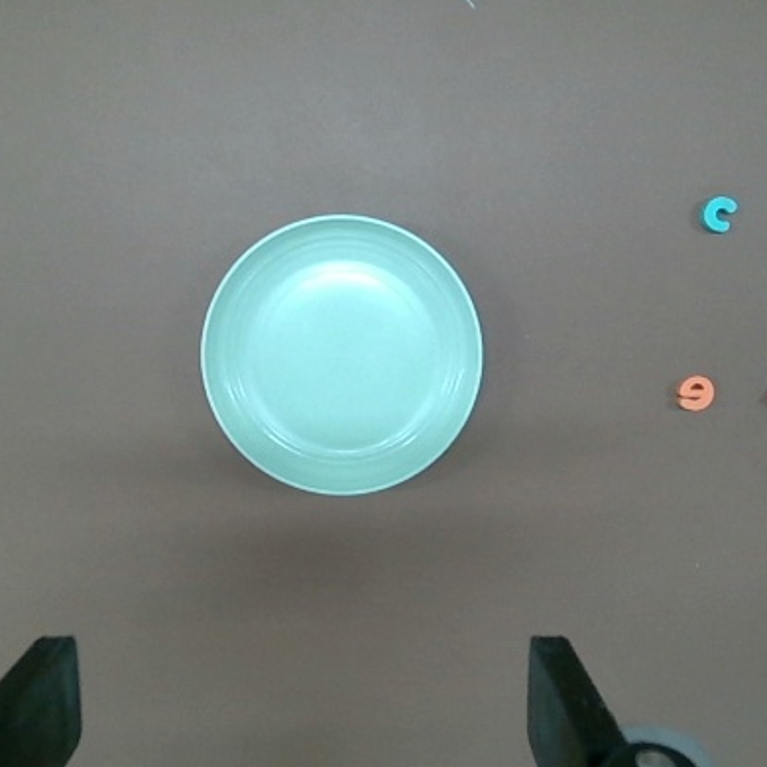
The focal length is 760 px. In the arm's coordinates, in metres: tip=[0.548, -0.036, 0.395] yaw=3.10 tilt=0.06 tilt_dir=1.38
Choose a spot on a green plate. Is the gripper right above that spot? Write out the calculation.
Green plate: pixel (341, 351)
Where the gripper would land: (344, 372)
Gap right in the image ≈ -0.002 m
Gap up in the image ≈ 0.015 m
Image right, in the arm's axes = (cos(yaw), sin(yaw)) = (cos(3.10), sin(3.10)) = (-0.999, 0.042)
Image up, in the arm's axes = (-sin(yaw), cos(yaw)) = (-0.042, -0.999)
Move = gap right × image right + gap up × image up = -0.002 × (-0.999, 0.042) + 0.015 × (-0.042, -0.999) = (0.001, -0.015) m
Target = tip + move = (0.548, -0.036) + (0.001, -0.015) = (0.549, -0.051) m
Length of the move = √(0.001² + (-0.015)²) = 0.015 m
Lined up (within 0.02 m)? 0.015 < 0.02, so yes
